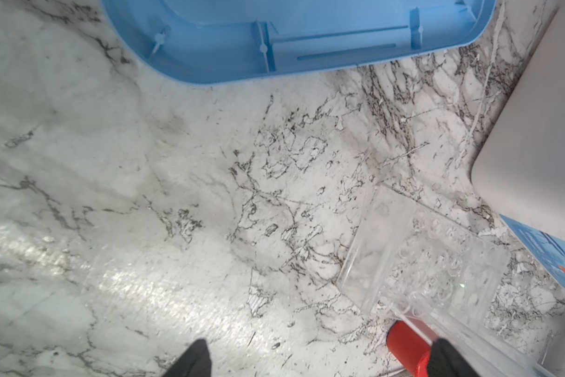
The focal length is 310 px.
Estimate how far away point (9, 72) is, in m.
0.128
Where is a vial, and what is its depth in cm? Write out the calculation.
Position in the image: (406, 347)
Edge pixels: (400, 363), (424, 339)
Span in pixels = sqrt((424 - 400)^2 + (363 - 339)^2) = 34 px
Physical span ≈ 2.6 cm
Distance = focal length * physical span / span in pixels = 310 * 2.6 / 34 = 23.7 cm
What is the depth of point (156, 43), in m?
0.141
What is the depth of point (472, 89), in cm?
25.5
